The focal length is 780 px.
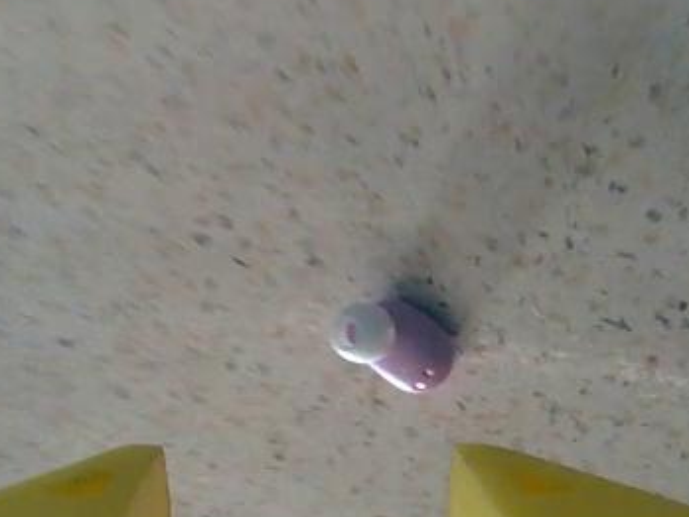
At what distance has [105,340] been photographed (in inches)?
8.73

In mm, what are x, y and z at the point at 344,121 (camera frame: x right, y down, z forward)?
(0, -29, 160)

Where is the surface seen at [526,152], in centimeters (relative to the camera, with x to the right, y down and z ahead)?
(3.4, -2.0, 14.5)

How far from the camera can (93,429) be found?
0.788ft

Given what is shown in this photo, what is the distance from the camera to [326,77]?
0.158 m

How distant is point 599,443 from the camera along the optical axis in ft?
0.526

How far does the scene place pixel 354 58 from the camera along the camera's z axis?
0.154 metres

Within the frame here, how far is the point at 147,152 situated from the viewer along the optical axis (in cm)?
18.8

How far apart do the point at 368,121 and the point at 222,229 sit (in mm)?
50

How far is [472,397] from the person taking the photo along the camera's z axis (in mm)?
170

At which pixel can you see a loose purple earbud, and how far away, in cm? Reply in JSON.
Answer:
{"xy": [393, 340], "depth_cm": 15.7}

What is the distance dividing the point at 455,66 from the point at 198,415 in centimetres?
12.2

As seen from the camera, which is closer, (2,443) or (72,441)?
(72,441)

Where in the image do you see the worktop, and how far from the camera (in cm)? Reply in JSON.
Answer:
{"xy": [609, 12], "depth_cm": 12.9}

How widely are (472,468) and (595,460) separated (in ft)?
0.289

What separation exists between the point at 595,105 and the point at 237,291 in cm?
9.5

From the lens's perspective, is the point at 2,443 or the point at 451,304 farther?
the point at 2,443

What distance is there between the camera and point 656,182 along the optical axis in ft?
0.448

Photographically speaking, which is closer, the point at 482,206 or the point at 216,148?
the point at 482,206
